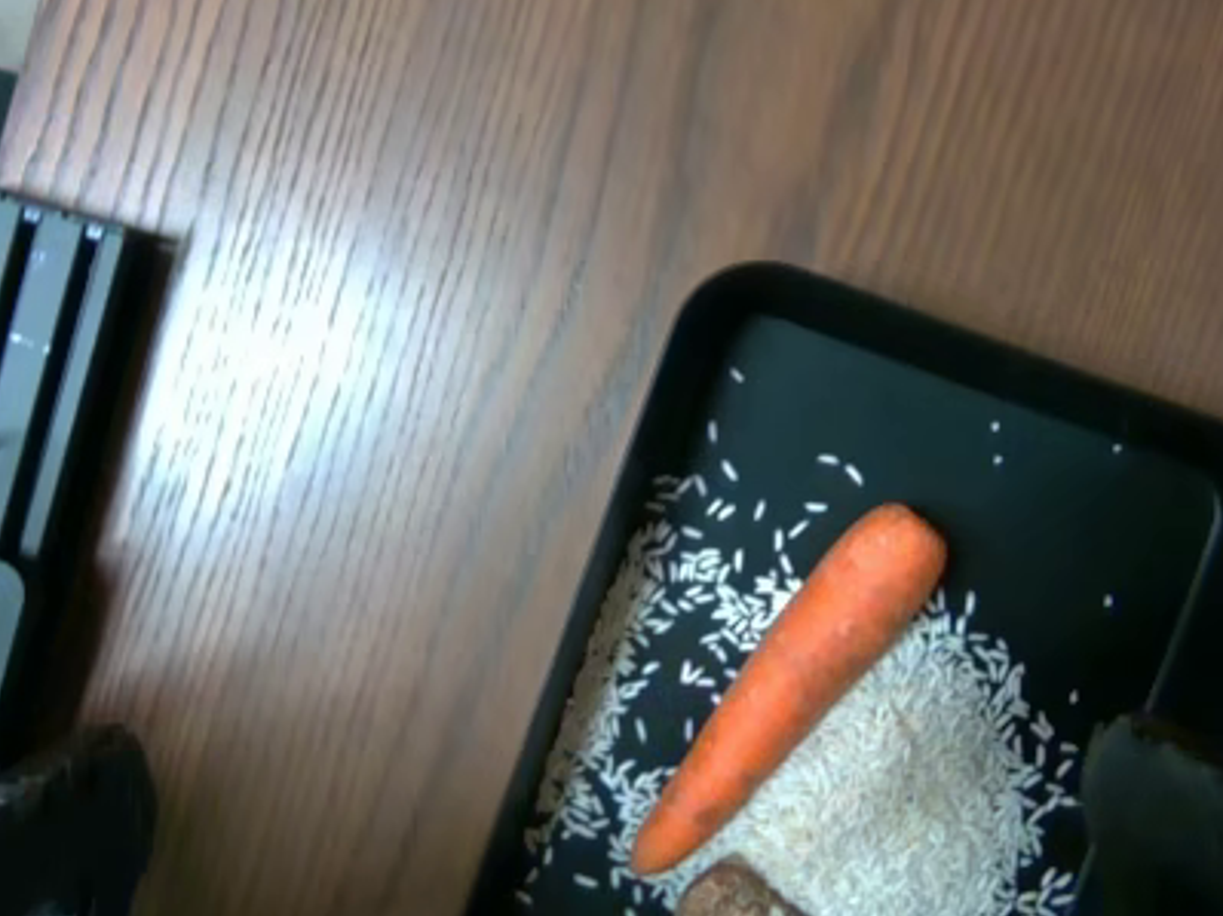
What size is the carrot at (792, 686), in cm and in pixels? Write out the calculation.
Actual size ≈ 13.2 cm
Edge pixels: (654, 871), (917, 521)
Size in pixels = sqrt((917 - 654)^2 + (871 - 521)^2) = 438 px
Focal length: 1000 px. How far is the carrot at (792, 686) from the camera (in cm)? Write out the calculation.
Distance from the camera = focal length * actual size / size in pixels = 1000 * 13.2 / 438 = 30.1 cm
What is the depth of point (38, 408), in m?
0.29
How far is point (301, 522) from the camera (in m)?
0.31
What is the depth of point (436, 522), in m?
0.31
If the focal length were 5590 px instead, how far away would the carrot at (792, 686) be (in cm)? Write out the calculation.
Distance from the camera = focal length * actual size / size in pixels = 5590 * 13.2 / 438 = 168.5 cm
